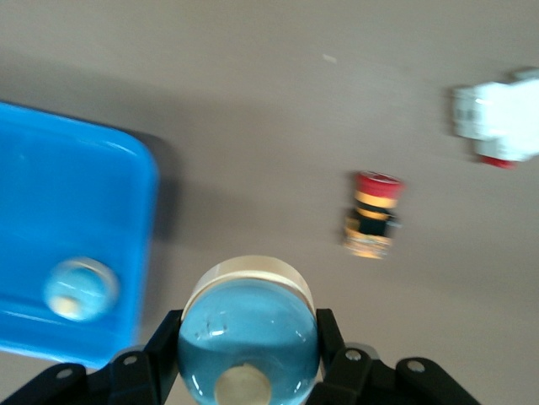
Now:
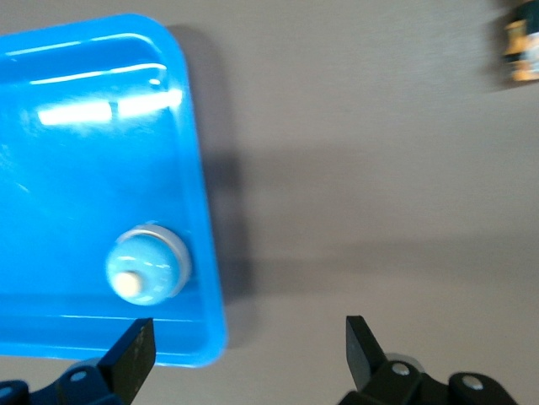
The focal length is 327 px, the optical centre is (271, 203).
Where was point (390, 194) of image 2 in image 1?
hidden
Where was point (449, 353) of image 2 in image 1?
hidden
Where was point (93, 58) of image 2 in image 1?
[80, 136]
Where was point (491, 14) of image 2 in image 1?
[343, 204]
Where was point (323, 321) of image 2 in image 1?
hidden
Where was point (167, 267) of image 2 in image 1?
[98, 294]
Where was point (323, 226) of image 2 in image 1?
hidden
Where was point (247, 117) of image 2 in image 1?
[185, 210]
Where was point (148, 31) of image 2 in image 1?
[132, 149]
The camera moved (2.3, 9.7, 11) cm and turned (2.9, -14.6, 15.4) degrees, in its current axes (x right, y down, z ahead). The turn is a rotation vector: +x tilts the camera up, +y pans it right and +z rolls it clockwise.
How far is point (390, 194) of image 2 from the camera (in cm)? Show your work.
In image 1: hidden, so can't triangulate
Depth ≈ 22.9 cm
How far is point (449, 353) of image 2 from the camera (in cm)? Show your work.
In image 1: hidden, so can't triangulate
Depth ≈ 25.3 cm
